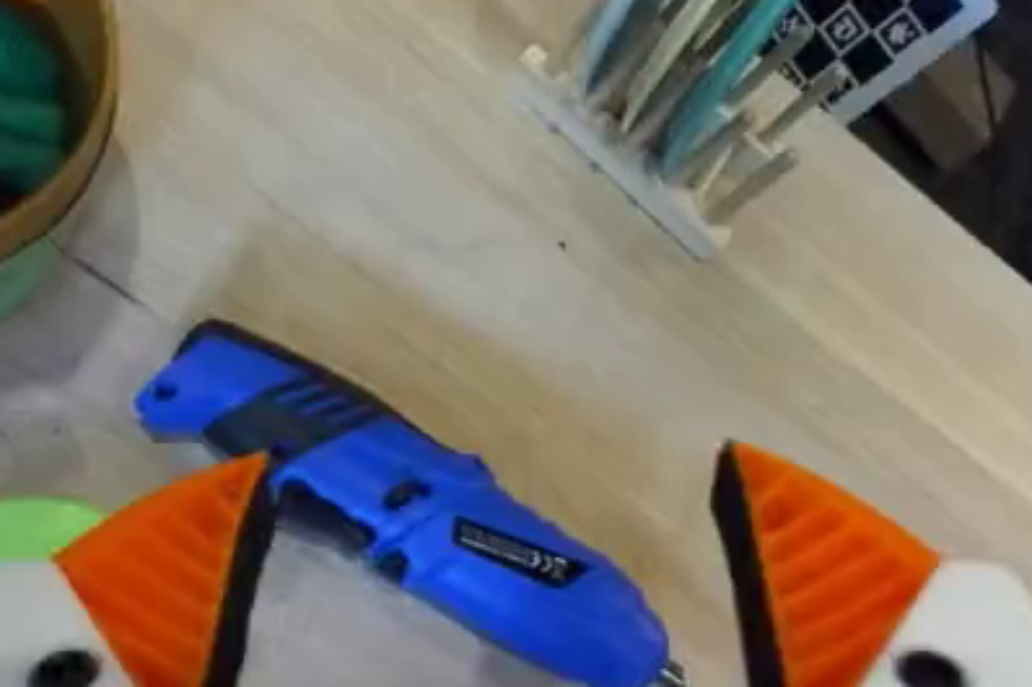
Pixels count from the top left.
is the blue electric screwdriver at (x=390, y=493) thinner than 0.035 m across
no

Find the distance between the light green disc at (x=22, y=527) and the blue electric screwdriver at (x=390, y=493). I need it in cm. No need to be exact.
around 11 cm

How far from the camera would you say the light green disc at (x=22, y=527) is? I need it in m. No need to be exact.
around 0.28 m

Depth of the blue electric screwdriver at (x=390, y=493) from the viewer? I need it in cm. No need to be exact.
around 31 cm

